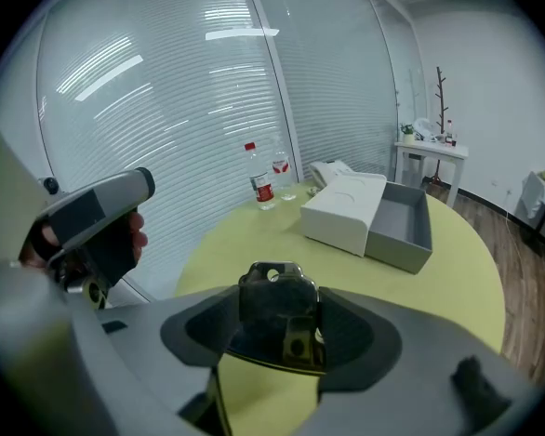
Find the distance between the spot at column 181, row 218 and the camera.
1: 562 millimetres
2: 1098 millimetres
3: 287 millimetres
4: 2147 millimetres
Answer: 1: 562 millimetres
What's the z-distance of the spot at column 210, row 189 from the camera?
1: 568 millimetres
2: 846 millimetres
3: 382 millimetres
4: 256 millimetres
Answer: 1: 568 millimetres
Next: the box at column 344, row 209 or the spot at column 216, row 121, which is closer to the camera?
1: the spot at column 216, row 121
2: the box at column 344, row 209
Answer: 2: the box at column 344, row 209
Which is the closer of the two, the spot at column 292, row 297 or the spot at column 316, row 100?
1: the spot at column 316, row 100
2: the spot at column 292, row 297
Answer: 2: the spot at column 292, row 297
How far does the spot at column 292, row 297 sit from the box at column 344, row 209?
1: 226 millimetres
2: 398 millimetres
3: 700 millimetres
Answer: 1: 226 millimetres
